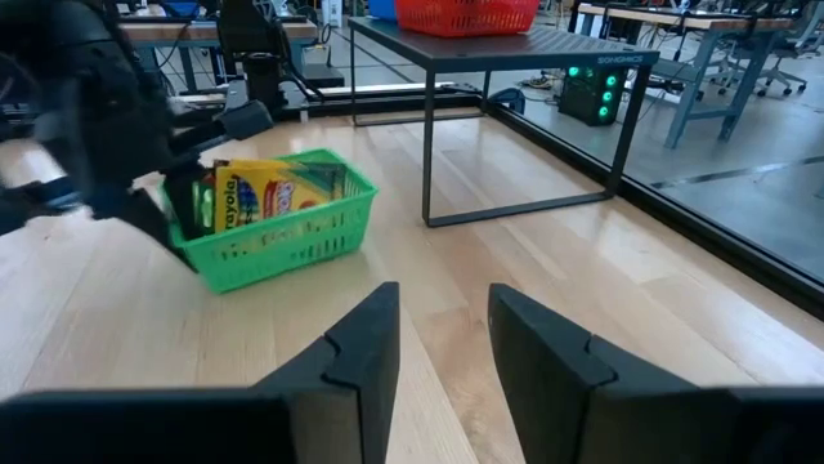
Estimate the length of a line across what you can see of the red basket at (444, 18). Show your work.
Actual size ~ 14.9 cm
Edge pixels: (398, 18), (533, 18)
Apparent size = 533 - 398 = 135 px
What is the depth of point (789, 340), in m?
0.289
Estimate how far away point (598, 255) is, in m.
0.373
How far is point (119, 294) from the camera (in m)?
0.310
